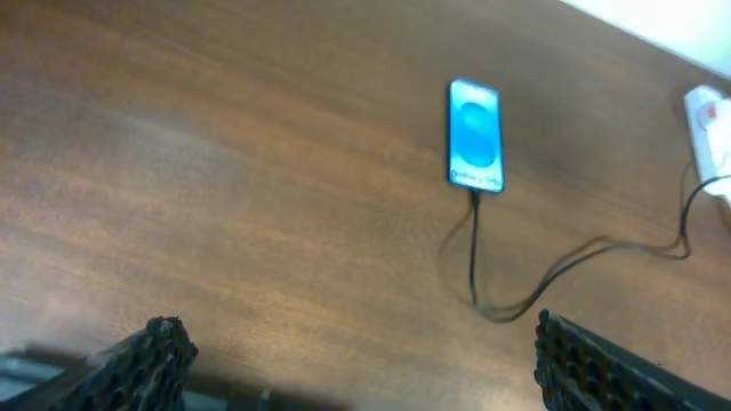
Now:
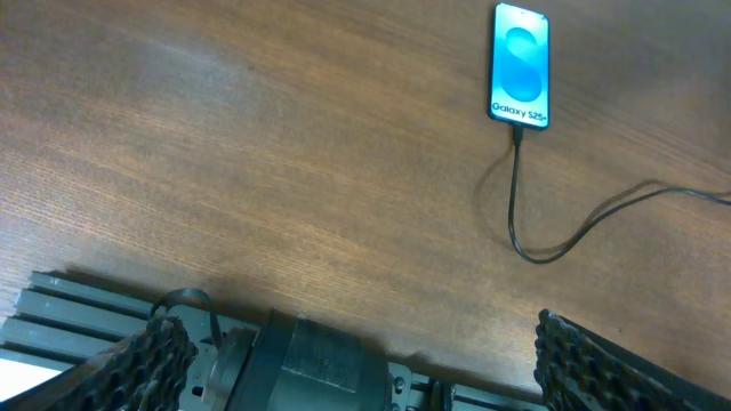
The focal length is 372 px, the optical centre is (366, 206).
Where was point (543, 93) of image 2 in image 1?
[496, 160]
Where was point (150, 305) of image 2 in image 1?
hidden
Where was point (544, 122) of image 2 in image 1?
[499, 187]
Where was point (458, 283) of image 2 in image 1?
[425, 345]
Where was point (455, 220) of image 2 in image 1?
[420, 283]
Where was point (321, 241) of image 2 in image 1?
[290, 308]
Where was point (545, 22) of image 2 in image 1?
[495, 97]
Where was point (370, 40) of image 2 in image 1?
[337, 115]
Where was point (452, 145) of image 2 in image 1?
[416, 210]
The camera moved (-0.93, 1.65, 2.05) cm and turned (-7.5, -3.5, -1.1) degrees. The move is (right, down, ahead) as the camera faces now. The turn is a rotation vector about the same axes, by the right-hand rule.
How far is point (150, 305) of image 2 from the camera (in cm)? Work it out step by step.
In image 1: hidden, so can't triangulate
Estimated depth ≈ 29.2 cm
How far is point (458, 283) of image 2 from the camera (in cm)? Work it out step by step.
In image 1: (425, 345)
Lens distortion: small
Without the rotation = (425, 345) rotated by (7.5, 3.5, 1.1) degrees = (444, 294)
Disparity in x = 444 - 458 = -14 px
Pixels from centre = 444 - 366 = 78 px
Depth = (focal length · move right - pixels from centre · move ahead) / disparity = (372 · (-0.93) - 78 · 2.05) / (-14) = (-345.96 - 159.9) / (-14) = -505.86 / (-14) = 36.1 cm
